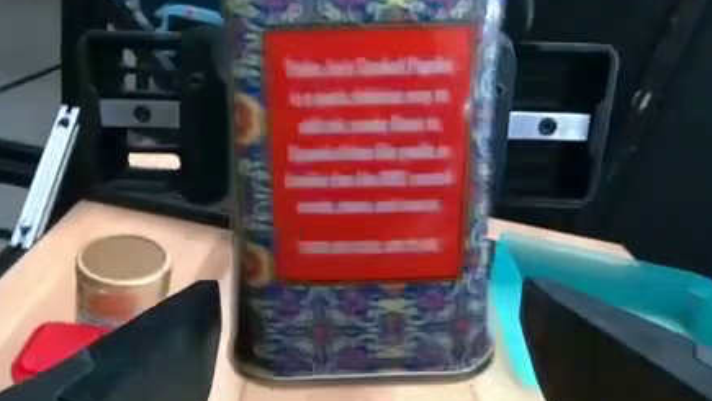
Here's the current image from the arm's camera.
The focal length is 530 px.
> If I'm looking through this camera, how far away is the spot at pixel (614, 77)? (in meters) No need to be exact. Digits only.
0.18
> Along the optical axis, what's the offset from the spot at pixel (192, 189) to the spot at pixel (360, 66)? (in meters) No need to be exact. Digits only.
-0.08
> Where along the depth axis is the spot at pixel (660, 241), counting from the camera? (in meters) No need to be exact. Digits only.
1.37
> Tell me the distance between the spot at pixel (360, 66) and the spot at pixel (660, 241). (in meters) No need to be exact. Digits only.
1.49
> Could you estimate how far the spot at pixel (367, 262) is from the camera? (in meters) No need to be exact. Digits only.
0.10
